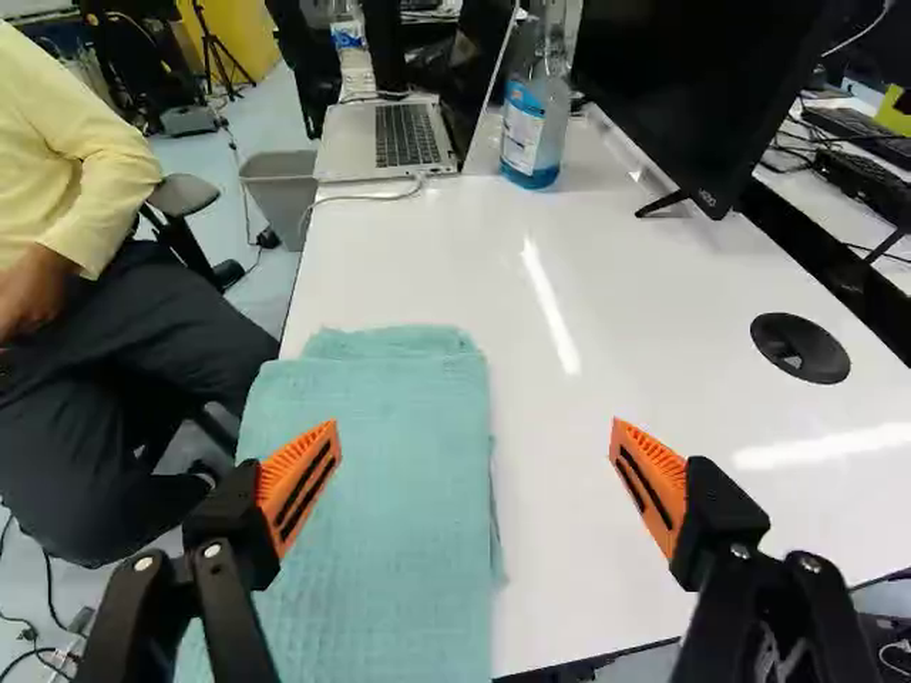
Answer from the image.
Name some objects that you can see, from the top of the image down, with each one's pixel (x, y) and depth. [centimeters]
1. black tripod: [215, 51], 265.0 cm
2. black monitor: [703, 87], 38.5 cm
3. clear bottle: [537, 100], 42.8 cm
4. black keyboard: [404, 137], 59.5 cm
5. silver laptop: [375, 140], 58.8 cm
6. gray trash bin: [282, 185], 138.8 cm
7. teal cloth towel: [390, 576], 19.8 cm

